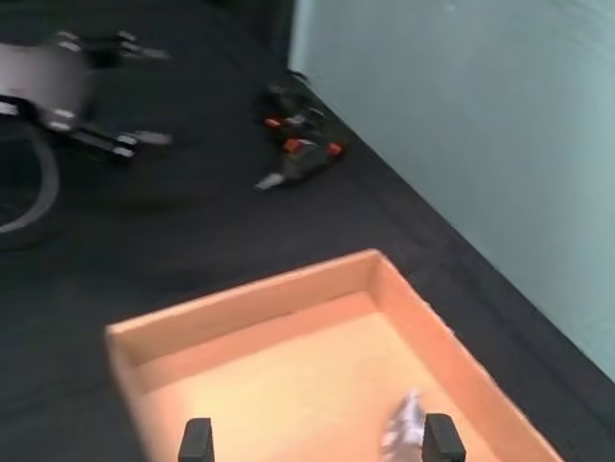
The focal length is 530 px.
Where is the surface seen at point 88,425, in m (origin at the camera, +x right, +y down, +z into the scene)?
(-0.126, 0.112, 0.291)

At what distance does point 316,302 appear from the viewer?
39.5cm

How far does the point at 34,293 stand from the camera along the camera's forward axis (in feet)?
1.143

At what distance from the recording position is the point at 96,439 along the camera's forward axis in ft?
0.940

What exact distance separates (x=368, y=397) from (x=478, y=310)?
13.6 centimetres

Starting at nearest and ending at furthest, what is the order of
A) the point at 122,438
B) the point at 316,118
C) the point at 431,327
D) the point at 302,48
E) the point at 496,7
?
1. the point at 122,438
2. the point at 431,327
3. the point at 316,118
4. the point at 496,7
5. the point at 302,48

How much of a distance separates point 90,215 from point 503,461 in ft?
1.141

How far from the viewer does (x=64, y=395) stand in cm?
30.1

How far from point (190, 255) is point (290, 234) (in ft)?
0.296

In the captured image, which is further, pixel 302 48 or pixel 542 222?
pixel 302 48

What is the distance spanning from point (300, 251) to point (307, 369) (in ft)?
0.377

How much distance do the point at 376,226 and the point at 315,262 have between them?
0.081 meters

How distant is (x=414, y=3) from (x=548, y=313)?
51.7 centimetres

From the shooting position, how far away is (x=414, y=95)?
35.21 inches

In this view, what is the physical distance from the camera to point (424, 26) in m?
0.843

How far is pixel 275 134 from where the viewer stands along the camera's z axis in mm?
541

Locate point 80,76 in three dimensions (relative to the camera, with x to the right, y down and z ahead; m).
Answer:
(-0.152, -0.104, 0.347)

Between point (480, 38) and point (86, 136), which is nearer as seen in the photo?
point (86, 136)

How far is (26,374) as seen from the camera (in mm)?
305

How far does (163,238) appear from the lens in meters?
0.415

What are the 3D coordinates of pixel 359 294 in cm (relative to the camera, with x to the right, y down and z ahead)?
(4.0, 5.0, 41.3)

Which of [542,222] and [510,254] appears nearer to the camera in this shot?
[542,222]

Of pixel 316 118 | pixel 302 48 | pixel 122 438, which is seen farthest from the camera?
pixel 302 48
